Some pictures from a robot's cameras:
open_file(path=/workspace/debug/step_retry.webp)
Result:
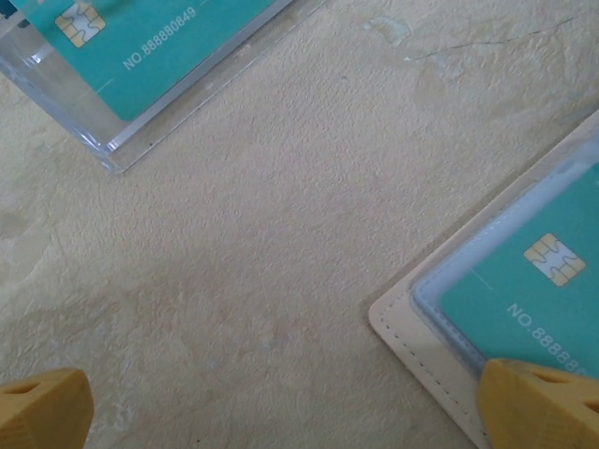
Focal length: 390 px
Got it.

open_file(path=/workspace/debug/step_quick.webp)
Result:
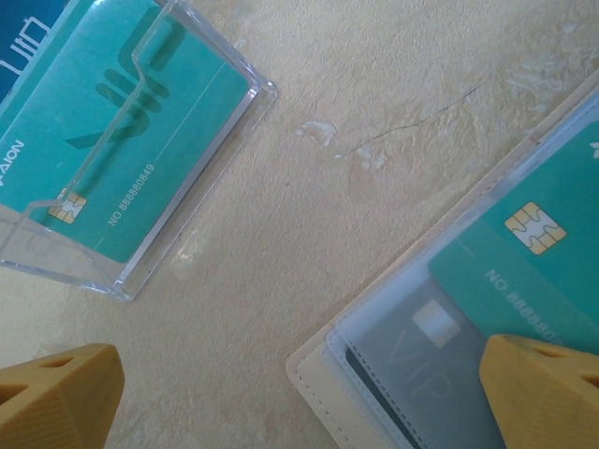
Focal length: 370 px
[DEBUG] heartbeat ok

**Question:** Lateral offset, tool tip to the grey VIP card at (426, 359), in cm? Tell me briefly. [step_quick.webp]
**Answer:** Should be 3.6 cm right.

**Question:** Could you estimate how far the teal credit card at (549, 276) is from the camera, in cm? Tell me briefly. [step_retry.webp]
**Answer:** Roughly 9.5 cm.

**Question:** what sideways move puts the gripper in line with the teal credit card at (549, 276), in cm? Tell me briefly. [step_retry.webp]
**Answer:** Close to 6.6 cm right.

